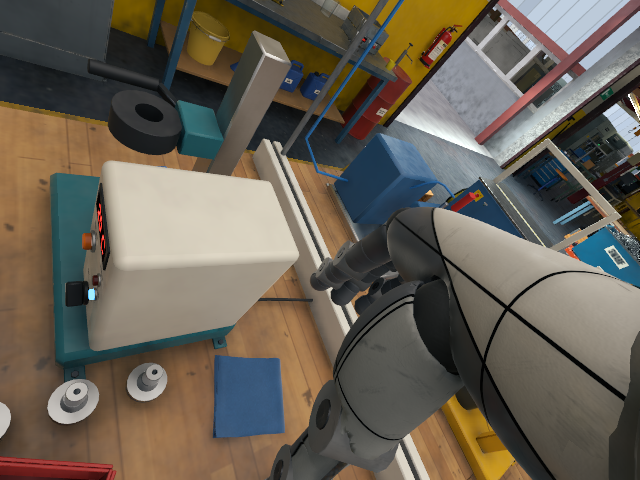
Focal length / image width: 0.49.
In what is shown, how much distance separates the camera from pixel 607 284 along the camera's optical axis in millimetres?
61

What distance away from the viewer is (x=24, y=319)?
0.54m

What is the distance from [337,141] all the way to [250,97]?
10.407 feet

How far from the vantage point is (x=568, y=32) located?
6.80 meters

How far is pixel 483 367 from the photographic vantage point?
63 millimetres

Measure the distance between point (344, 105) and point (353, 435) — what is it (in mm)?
4417

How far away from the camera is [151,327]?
20.30 inches

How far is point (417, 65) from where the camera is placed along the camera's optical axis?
158.37 inches

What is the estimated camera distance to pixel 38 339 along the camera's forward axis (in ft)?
1.77

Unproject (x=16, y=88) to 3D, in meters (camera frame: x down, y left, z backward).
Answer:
(-0.825, 1.653, -1.776)

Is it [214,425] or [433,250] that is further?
[214,425]

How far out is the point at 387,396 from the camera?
85mm

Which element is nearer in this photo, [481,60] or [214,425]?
[214,425]

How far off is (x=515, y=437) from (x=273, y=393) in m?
0.72

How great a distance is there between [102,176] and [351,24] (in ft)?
10.03

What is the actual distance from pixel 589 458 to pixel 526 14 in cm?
1007.2

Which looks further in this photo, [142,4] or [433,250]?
[142,4]

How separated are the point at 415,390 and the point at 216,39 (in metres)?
2.84

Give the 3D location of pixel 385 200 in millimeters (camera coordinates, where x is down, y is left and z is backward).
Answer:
(-136, -226, -1125)

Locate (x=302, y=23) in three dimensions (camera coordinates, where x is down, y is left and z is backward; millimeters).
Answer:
(-1558, 126, -2347)

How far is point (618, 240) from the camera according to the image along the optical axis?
508.6 centimetres

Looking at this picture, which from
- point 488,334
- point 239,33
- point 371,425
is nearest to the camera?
point 488,334

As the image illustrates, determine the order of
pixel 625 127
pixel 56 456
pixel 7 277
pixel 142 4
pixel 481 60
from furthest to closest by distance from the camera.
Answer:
1. pixel 625 127
2. pixel 481 60
3. pixel 142 4
4. pixel 7 277
5. pixel 56 456
